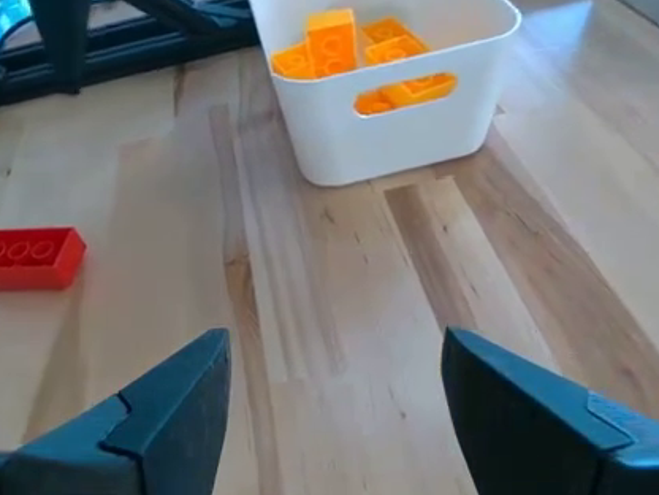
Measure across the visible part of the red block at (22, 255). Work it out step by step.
Real size ≈ 3.7 cm
Endpoints: (22, 229), (22, 289)
Apparent size = 289 − 229 = 60 px
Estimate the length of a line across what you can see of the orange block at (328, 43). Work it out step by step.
Real size ≈ 3.0 cm
Endpoints: (310, 46), (355, 40)
Apparent size = √((355 − 310)² + (46 − 40)²) = 45 px
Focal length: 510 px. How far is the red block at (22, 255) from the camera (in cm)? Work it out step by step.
Distance from the camera = focal length × real size ÷ apparent size = 510 × 3.7 ÷ 60 = 31.4 cm
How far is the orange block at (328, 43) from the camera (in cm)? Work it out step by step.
Distance from the camera = focal length × real size ÷ apparent size = 510 × 3.0 ÷ 45 = 34.0 cm
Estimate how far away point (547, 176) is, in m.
0.304
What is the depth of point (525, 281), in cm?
26.0
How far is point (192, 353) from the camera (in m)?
0.091
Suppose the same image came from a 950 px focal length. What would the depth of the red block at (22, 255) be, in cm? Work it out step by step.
Distance from the camera = focal length × real size ÷ apparent size = 950 × 3.7 ÷ 60 = 58.6 cm
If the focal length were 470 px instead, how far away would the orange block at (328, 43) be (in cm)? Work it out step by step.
Distance from the camera = focal length × real size ÷ apparent size = 470 × 3.0 ÷ 45 = 31.3 cm
